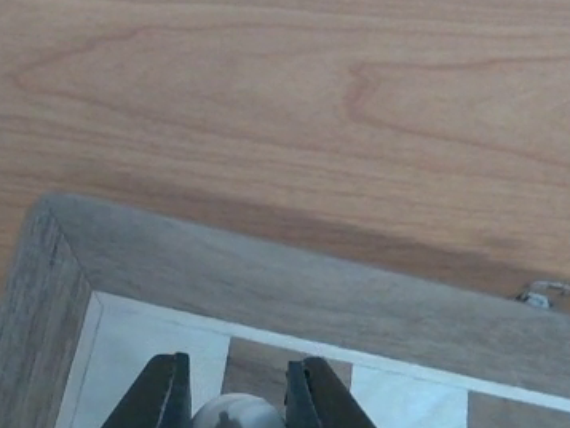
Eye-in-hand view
Operator: Depth estimate for the surface at (313, 31), please.
Robot: ~21.4 cm.
Operator: Estimate depth: the surface at (468, 240).
Robot: ~20.4 cm.
Operator: Could you check if the surface at (225, 160) is closer to the camera than 13 cm?
Robot: No.
Operator: For this image, determine the depth of the surface at (269, 382).
Robot: ~14.8 cm.
Operator: need distance the surface at (313, 31) to the surface at (104, 141)
Robot: ~8.3 cm.
Operator: So how far is the surface at (468, 240) from the surface at (546, 88)?
Robot: ~7.3 cm.
Operator: Could you estimate how far the surface at (546, 88) is from the camera?
Robot: ~23.4 cm.
Operator: Guess how far the surface at (104, 141) is from the lens.
Robot: ~18.0 cm.
